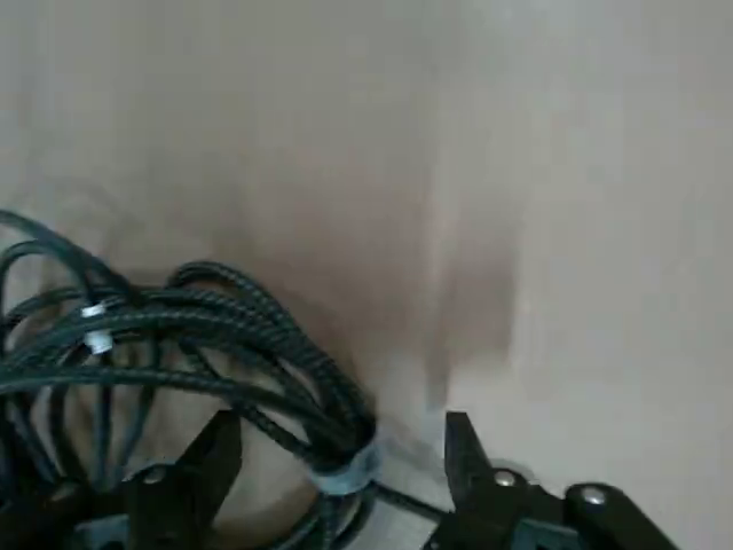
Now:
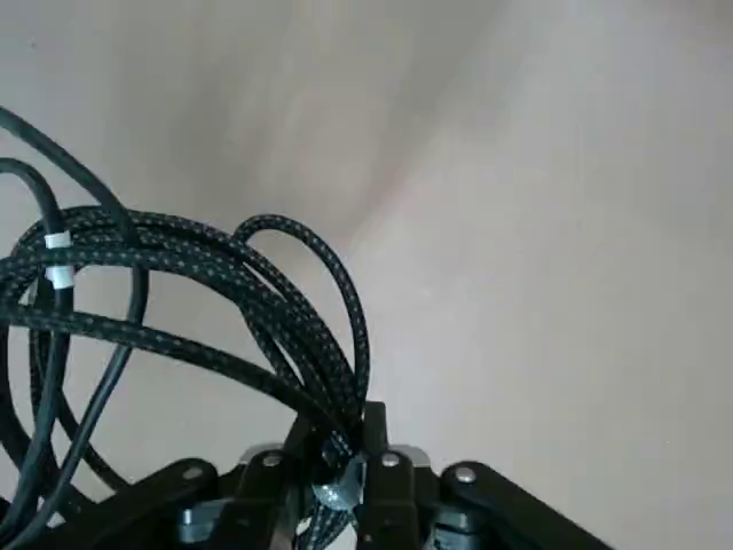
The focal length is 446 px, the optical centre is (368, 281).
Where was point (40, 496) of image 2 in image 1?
moved
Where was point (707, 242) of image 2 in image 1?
out of view
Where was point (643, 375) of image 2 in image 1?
out of view
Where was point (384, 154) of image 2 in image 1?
[473, 180]
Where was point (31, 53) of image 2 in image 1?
out of view
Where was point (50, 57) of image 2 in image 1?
out of view
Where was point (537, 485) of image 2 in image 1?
out of view
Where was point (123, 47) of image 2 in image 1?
out of view
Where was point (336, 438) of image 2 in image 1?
moved
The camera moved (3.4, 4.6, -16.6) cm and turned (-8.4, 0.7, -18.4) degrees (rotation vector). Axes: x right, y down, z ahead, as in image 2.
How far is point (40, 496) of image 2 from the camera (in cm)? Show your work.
Match in image 1: it moved, so can't triangulate
Estimated depth ≈ 15.1 cm
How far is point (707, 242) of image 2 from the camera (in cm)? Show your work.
Match in image 1: out of view, so can't triangulate
Estimated depth ≈ 29.7 cm
